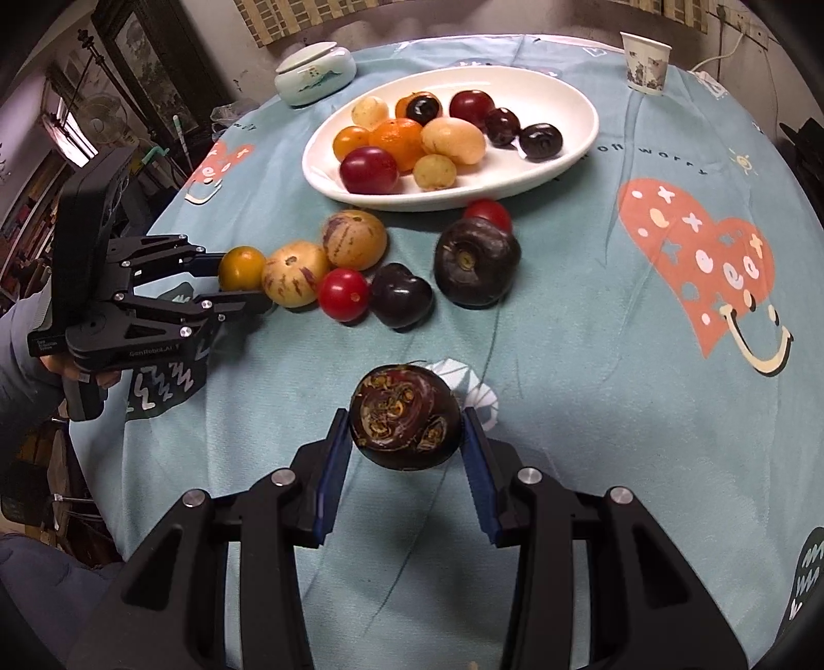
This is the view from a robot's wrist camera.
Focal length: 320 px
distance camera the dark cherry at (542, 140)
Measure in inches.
approx. 6.9 in
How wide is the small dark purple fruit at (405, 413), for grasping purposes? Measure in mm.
approx. 40 mm
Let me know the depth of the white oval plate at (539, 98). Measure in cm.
approx. 21.9 cm
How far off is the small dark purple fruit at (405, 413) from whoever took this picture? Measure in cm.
approx. 10.4 cm
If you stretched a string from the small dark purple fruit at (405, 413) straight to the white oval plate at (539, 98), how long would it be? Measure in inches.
approx. 12.0 in
